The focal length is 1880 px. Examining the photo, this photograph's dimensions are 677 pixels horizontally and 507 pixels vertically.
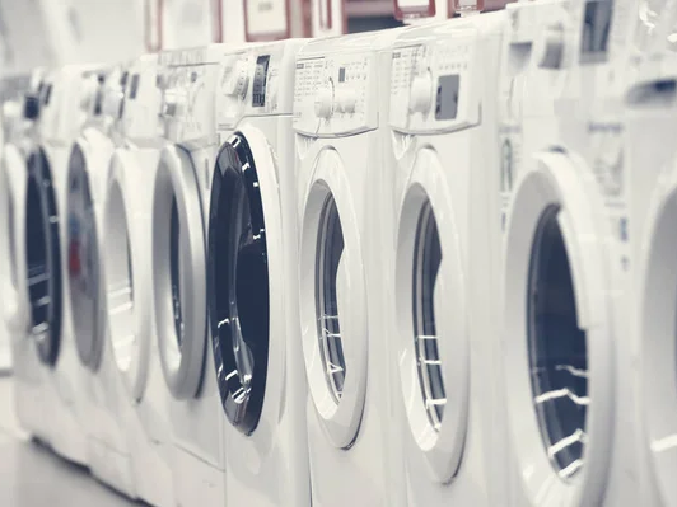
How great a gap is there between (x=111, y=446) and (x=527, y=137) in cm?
297

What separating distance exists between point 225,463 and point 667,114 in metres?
2.30

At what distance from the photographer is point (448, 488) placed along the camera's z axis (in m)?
2.99

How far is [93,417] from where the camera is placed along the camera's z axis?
18.2 ft

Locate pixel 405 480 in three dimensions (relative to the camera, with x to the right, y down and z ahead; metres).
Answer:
(0.12, 0.39, 3.24)

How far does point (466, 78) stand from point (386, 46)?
0.48 m

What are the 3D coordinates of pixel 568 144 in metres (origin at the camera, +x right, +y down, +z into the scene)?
(0.30, -0.14, 2.42)

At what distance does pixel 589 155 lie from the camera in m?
2.34

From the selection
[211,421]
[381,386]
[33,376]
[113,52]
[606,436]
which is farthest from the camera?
[113,52]

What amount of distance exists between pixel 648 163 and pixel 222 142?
2.05m

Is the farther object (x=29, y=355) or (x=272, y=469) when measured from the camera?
(x=29, y=355)

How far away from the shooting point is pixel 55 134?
5.81 m

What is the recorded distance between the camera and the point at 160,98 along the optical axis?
15.2 ft

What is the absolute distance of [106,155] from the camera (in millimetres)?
5229

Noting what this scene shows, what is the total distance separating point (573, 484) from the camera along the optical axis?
2.44 meters

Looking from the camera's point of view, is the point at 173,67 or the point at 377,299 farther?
the point at 173,67

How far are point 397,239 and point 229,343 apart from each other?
931mm

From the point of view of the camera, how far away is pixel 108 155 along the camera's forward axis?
17.1ft

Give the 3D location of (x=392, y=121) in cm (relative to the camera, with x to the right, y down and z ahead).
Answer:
(9, -23, 320)

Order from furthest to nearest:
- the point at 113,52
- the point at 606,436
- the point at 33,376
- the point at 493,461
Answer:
the point at 113,52, the point at 33,376, the point at 493,461, the point at 606,436

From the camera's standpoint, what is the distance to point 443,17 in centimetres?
457

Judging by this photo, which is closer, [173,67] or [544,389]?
[544,389]

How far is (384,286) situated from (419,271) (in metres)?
0.13
